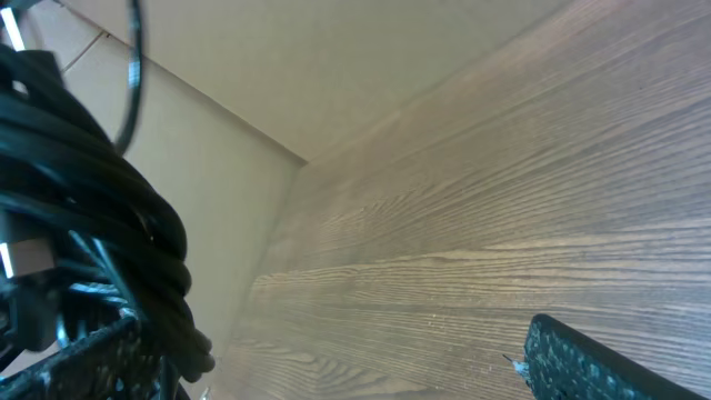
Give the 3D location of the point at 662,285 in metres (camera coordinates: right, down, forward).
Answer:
(0.236, 0.066, 0.273)

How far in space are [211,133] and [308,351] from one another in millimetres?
705

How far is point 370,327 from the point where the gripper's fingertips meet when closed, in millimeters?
453

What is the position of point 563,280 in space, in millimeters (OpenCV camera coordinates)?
(196, 76, 333)

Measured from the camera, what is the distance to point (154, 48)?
36.08 inches

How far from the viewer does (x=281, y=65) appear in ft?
2.670

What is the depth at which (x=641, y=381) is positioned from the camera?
61 mm

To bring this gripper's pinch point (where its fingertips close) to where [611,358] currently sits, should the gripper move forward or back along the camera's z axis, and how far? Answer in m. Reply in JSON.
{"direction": "back", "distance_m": 0.027}

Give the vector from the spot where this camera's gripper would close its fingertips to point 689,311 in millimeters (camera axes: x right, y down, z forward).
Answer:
(239, 46, 159)

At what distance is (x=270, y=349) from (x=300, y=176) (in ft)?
1.832

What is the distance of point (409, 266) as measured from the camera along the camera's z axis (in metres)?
0.518

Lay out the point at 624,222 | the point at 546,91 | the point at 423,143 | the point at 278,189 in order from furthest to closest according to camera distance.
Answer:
the point at 278,189
the point at 423,143
the point at 546,91
the point at 624,222

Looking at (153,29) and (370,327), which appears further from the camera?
(153,29)

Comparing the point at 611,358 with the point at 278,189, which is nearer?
the point at 611,358

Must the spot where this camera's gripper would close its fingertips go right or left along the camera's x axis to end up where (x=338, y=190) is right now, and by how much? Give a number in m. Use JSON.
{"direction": "left", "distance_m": 0.033}

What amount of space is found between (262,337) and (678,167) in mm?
753

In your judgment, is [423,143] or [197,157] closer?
[423,143]

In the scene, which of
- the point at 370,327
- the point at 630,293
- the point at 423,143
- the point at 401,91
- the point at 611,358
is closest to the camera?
the point at 611,358

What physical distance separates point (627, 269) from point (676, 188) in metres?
0.079

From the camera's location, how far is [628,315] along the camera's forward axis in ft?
0.922

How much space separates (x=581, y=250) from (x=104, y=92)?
3.593 feet

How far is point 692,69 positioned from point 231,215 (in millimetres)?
978

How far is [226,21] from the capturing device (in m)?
0.760

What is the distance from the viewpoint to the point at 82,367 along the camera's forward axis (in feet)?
0.212

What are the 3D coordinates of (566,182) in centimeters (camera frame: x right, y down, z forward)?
(22.6, -1.6, 38.1)

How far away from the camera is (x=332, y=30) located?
0.689m

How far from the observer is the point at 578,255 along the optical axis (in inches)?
13.17
